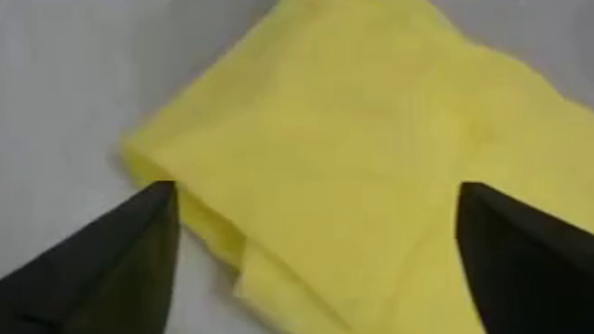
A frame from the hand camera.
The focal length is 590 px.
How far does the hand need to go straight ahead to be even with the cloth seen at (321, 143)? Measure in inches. 5.4 inches
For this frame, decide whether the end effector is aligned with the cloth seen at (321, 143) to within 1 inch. No
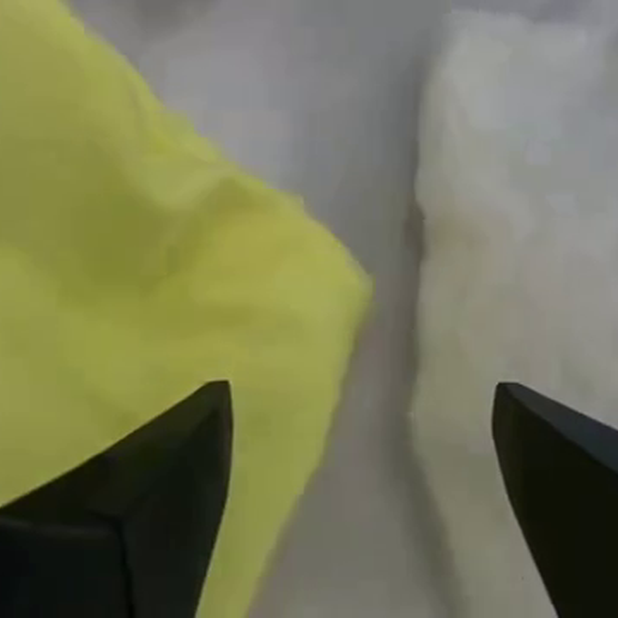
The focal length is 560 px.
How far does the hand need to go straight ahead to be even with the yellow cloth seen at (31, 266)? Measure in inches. 1.6 inches
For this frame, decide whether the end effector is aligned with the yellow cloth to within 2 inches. No
